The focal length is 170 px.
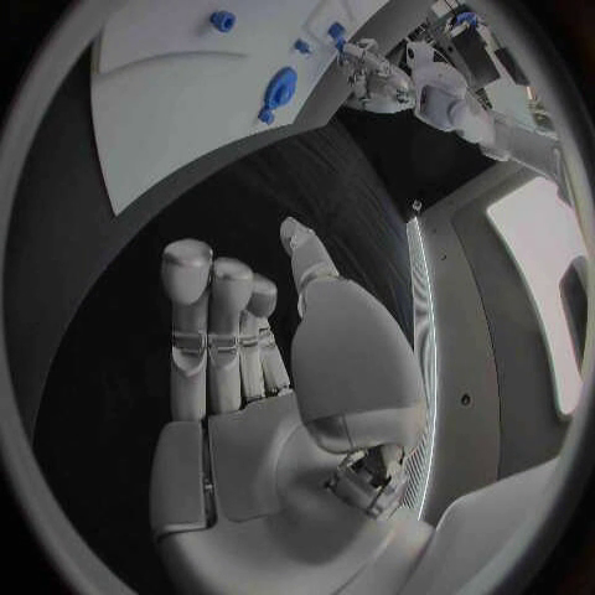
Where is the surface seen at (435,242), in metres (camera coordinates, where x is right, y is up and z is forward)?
(2.071, 0.638, 1.841)

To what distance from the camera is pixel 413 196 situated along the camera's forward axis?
2.374 m

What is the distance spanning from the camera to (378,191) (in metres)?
2.089

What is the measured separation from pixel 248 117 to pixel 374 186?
8.183 ft

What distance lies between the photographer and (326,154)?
1.371 meters

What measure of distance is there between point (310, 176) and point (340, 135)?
1480mm

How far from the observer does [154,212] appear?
16.3 cm

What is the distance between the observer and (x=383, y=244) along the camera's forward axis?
151.9 cm

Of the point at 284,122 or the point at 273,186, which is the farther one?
the point at 273,186

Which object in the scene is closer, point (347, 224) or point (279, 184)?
point (279, 184)

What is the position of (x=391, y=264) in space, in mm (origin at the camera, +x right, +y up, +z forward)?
(985, 263, 1488)

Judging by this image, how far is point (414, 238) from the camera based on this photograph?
2.246 meters

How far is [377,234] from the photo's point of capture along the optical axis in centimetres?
149.3

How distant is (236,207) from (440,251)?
2.472 m

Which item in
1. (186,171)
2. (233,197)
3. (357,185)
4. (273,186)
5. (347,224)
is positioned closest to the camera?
(186,171)

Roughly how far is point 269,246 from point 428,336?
1.627 metres

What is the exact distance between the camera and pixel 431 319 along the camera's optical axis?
137.4 cm

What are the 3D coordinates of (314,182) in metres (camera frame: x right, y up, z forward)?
(0.156, 0.651, 1.077)

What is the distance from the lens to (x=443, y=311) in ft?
4.257

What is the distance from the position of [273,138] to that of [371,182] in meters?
2.232

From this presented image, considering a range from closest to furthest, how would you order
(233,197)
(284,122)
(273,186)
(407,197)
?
(284,122) < (233,197) < (273,186) < (407,197)

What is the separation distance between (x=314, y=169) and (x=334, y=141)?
0.898m

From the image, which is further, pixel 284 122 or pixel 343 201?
pixel 343 201
